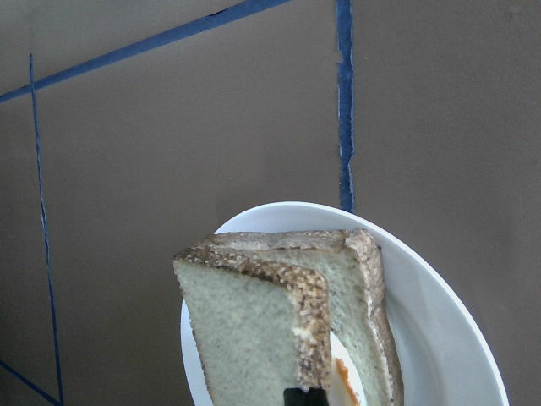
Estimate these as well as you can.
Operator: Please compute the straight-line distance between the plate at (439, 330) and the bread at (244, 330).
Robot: 8.8 centimeters
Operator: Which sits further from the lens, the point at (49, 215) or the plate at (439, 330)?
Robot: the point at (49, 215)
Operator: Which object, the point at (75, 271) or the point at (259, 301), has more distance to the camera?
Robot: the point at (75, 271)
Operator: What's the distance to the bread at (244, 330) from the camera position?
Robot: 15.9 centimeters
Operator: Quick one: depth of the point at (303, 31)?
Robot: 23.5 centimeters
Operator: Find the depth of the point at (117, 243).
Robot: 37.9 centimeters
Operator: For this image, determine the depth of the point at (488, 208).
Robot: 18.3 centimeters
